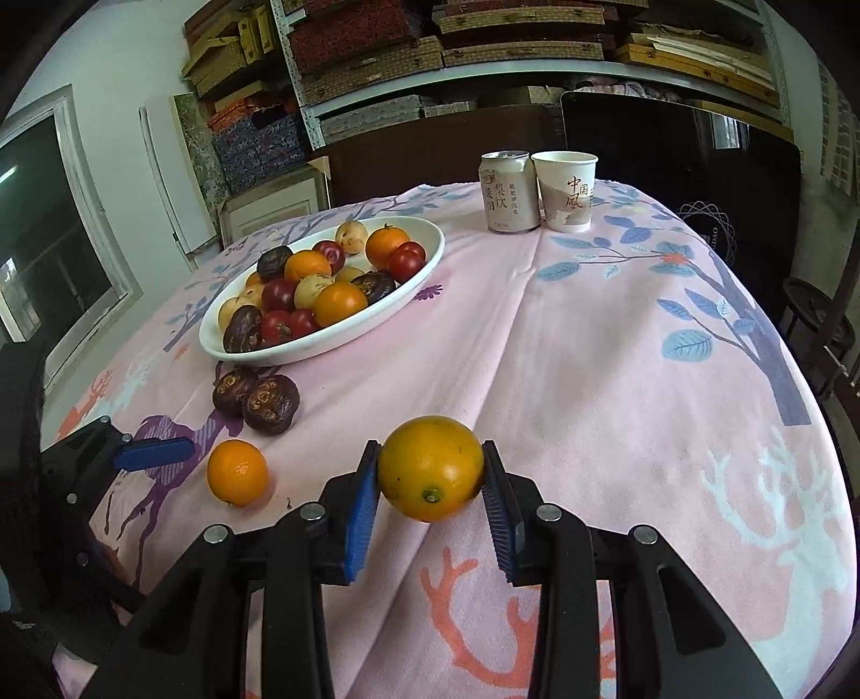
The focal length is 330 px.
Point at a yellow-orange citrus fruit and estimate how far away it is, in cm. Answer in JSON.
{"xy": [430, 475], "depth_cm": 9.4}
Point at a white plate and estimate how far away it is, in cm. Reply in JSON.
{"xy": [344, 338], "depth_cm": 22.2}
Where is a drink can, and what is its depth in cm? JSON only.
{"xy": [508, 192], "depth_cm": 30.8}
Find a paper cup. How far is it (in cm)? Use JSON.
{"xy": [565, 191], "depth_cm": 28.2}
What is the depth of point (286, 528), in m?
0.07
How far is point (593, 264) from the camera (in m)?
0.25
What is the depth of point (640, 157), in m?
0.70
